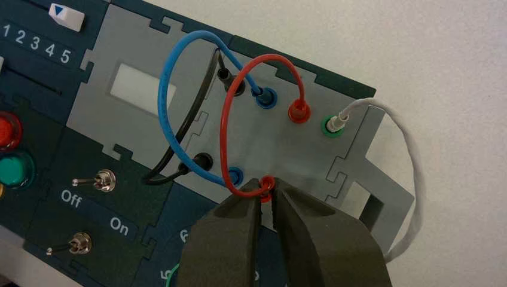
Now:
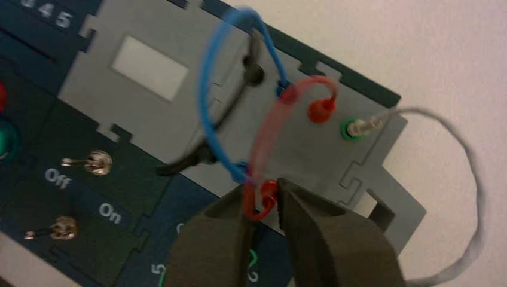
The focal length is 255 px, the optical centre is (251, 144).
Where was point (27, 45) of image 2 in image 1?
[37, 83]
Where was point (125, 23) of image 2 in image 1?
[117, 53]
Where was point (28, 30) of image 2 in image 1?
[38, 70]
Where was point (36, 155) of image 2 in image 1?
[52, 179]
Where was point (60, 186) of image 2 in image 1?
[75, 205]
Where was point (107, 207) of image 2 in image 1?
[116, 221]
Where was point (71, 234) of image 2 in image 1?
[87, 248]
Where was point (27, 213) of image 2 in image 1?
[48, 232]
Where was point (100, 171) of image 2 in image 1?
[107, 188]
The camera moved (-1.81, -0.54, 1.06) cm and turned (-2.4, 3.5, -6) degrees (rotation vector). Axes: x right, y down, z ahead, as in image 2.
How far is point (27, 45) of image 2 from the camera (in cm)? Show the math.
Same point in image 1: (37, 83)
Lens distortion: small
Without the rotation = (37, 83) rotated by (2.4, -3.5, 6) degrees = (15, 43)
Shift in x = 15 − 27 = -12 px
Pixels from centre = 15 − 251 = -236 px
Depth = (focal length × move right − pixels from centre × move ahead) / shift = (255 × (-1.81) − (-236) × 1.06) / (-12) = (-461.55 − (-250.16)) / (-12) = -211.39 / (-12) = 17.6 cm
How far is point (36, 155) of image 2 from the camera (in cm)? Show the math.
Same point in image 1: (52, 179)
Lens distortion: small
Without the rotation = (52, 179) rotated by (2.4, -3.5, 6) degrees = (24, 147)
Shift in x = 24 − 36 = -12 px
Pixels from centre = 24 − 251 = -227 px
Depth = (focal length × move right − pixels from centre × move ahead) / shift = (255 × (-1.81) − (-227) × 1.06) / (-12) = (-461.55 − (-240.62)) / (-12) = -220.93 / (-12) = 18.4 cm
